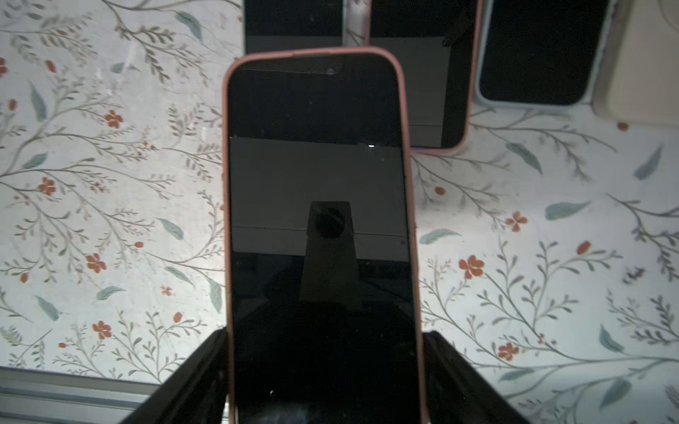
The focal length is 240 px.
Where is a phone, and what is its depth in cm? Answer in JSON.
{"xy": [347, 108], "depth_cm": 9.7}
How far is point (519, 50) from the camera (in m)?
0.161
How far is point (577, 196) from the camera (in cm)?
17.8
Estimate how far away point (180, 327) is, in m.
0.224
